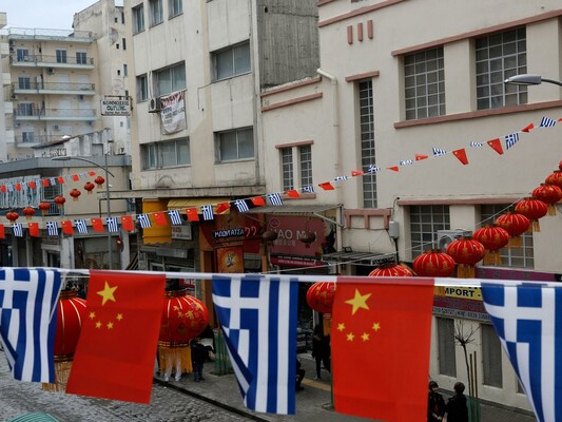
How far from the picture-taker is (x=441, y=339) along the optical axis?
20.5 metres

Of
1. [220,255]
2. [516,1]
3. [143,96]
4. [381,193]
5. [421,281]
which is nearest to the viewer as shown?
[421,281]

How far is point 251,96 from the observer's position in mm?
27737

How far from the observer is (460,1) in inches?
753

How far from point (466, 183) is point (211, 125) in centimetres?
1310

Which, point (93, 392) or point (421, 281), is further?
point (93, 392)

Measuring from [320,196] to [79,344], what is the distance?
623 inches

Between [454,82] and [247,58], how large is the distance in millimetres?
10519

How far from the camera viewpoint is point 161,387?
900 inches

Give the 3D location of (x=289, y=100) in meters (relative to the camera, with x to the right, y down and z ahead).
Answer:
(0.28, -3.62, 25.58)

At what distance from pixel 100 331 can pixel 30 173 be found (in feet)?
129

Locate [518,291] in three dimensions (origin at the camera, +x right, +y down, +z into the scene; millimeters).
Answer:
(2139, 727, 6990)

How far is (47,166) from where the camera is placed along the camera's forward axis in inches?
1763

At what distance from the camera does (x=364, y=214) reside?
22811 mm

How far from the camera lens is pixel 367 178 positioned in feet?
75.8

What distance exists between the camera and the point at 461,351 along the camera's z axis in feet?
65.1

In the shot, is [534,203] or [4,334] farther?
[534,203]

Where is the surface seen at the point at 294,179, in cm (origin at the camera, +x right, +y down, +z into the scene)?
(45, -103, 2579)

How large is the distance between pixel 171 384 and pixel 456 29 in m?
12.7

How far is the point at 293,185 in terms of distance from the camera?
26.0 metres

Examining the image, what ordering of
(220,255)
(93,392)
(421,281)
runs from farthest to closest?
(220,255), (93,392), (421,281)

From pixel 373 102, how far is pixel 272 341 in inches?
582

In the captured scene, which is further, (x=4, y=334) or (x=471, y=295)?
(x=471, y=295)
